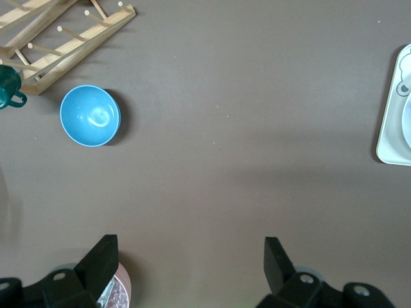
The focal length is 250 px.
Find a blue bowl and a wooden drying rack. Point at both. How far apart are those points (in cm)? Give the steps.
Blue bowl: at (90, 115), depth ≈ 58.5 cm
Wooden drying rack: at (71, 46), depth ≈ 52.6 cm
Difference in the image plane ≈ 13.8 cm
Depth difference = 58.5 − 52.6 = 5.9 cm
Straight-line distance = √(difference in the image plane² + depth difference²) = √(13.8² + 5.9²) = 15.0 cm
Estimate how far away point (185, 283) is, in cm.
67.1
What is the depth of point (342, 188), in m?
0.604
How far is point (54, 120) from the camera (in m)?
0.608
